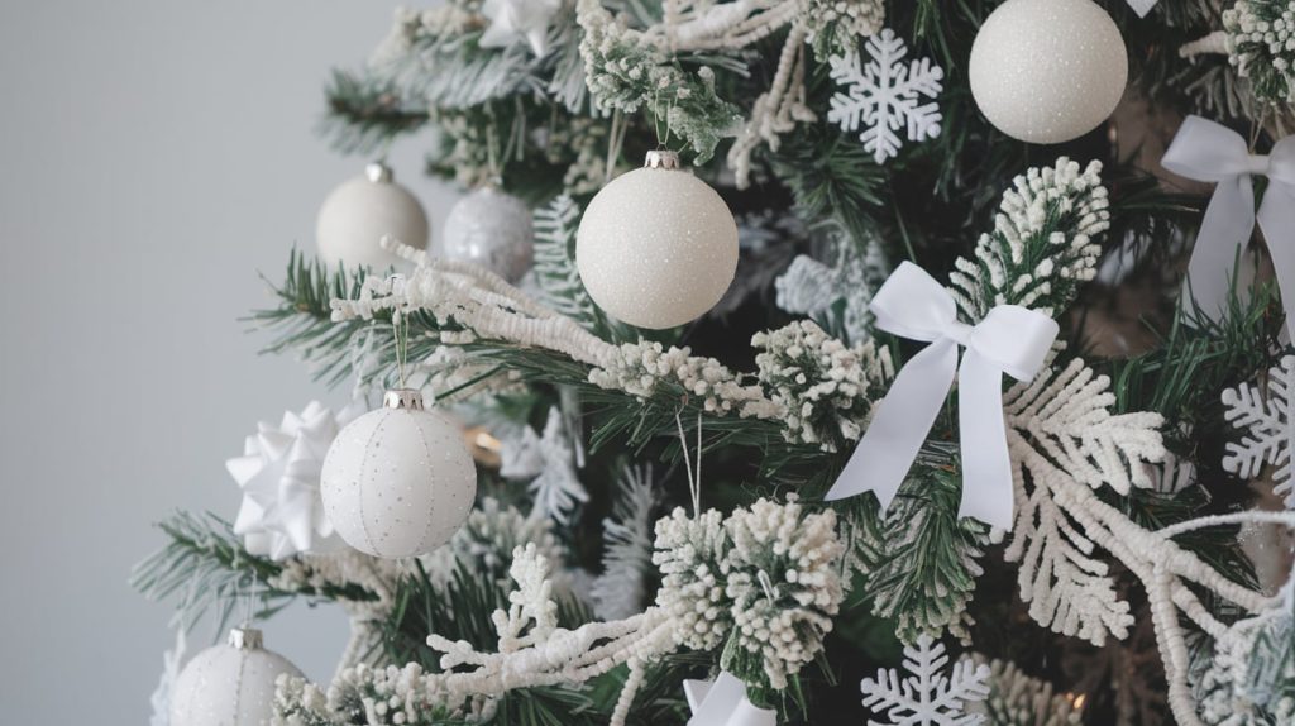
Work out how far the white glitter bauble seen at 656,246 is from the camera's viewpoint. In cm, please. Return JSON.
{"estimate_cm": 83.5}

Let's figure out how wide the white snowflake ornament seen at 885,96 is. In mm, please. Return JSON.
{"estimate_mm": 56}

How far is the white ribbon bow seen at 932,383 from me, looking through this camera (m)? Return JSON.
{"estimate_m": 0.860}

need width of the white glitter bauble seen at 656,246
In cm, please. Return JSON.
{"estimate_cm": 7.8}

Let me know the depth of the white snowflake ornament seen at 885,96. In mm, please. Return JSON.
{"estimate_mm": 925}

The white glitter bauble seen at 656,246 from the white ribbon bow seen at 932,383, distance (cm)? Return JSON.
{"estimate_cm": 15.5}

